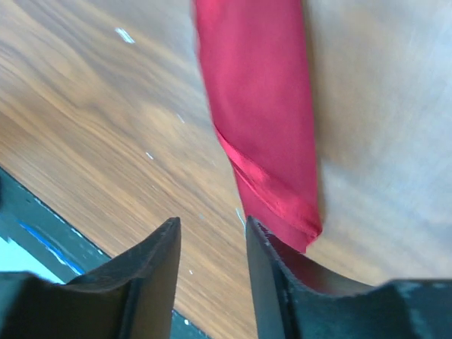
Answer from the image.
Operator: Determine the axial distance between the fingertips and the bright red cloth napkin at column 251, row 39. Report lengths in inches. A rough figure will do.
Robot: 4 inches.
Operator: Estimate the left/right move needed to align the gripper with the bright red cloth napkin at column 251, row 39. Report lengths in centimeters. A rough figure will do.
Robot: 2 centimeters right.
